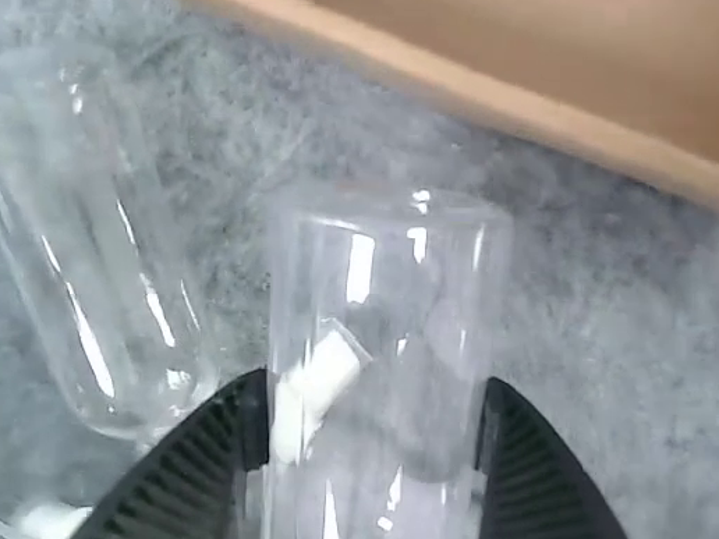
From the camera, how far is point x=634, y=334 in mm? Answer in JSON.
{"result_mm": 180}

What's the z-distance of point x=682, y=170 from the camera in mm? Answer in JSON.
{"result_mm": 118}

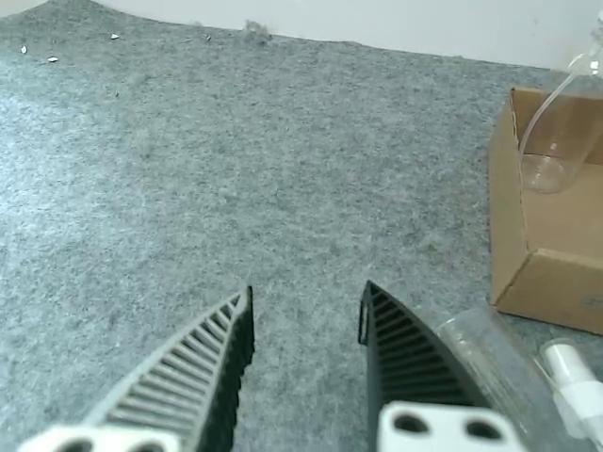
From the camera, how far is the bottle near x=490, y=348 in mm? Answer in JSON.
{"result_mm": 239}

What's the z-distance of point x=302, y=101 from the camera in mm? Answer in JSON.
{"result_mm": 393}

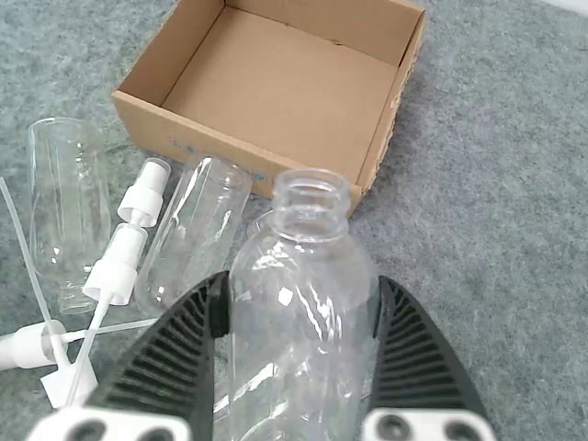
From the camera, how far is the square brown cardboard box near x=229, y=148 in mm? Answer in JSON.
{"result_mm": 250}

What's the z-distance of point x=128, y=192 from the camera in mm? Answer in JSON.
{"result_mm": 263}

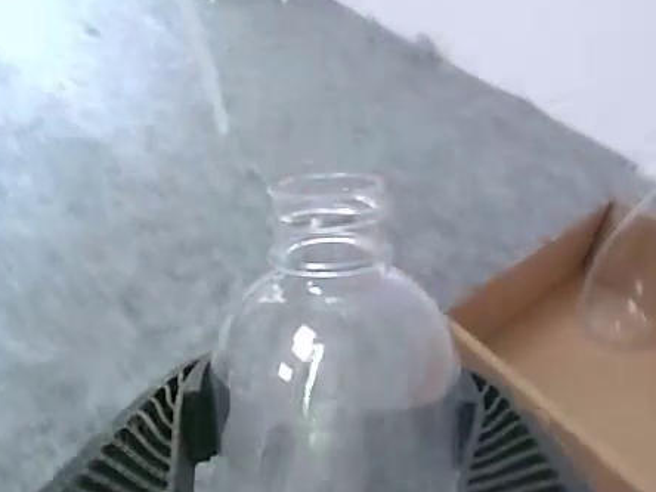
From the camera, how far is point x=572, y=367 in mm? Answer in JSON.
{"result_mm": 325}

What's the z-distance of point x=89, y=115 from the camera in mm? Answer in JSON.
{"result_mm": 430}

